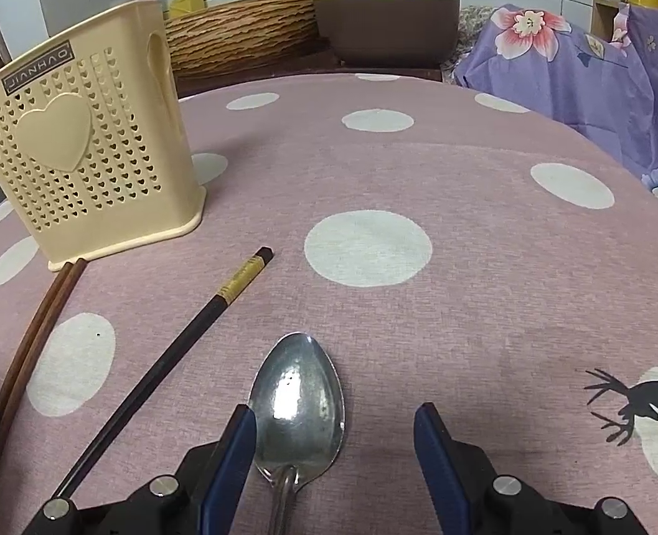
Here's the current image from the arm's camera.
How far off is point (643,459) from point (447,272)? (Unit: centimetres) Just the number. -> 13.3
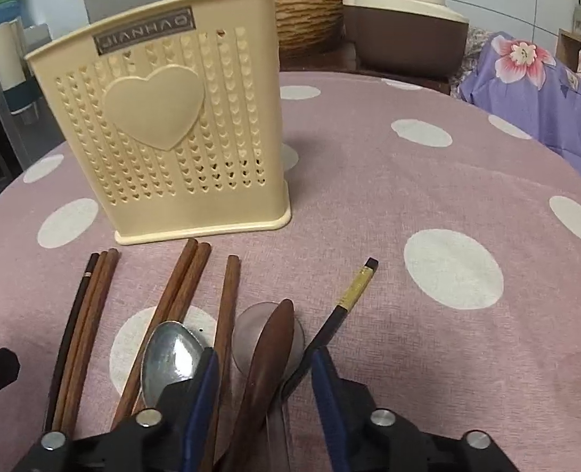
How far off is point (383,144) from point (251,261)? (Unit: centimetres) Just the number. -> 19.5
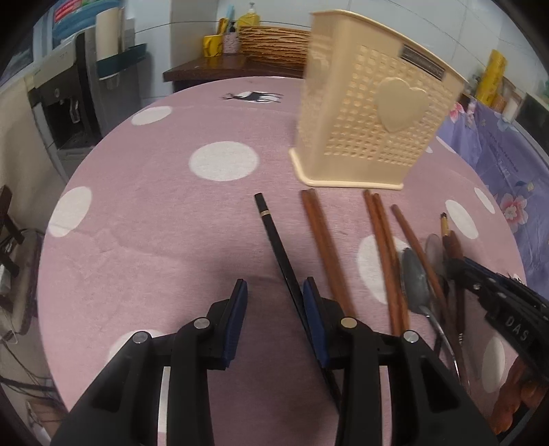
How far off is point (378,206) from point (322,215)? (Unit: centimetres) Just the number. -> 6.4
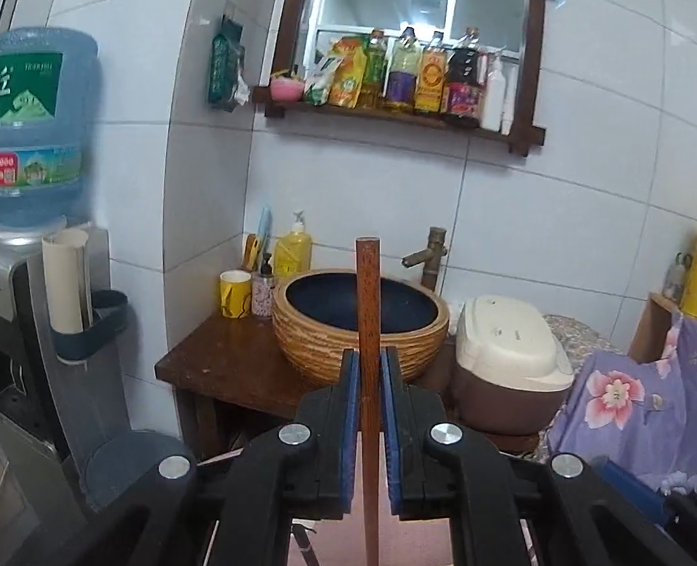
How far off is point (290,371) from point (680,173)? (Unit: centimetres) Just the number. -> 125.5
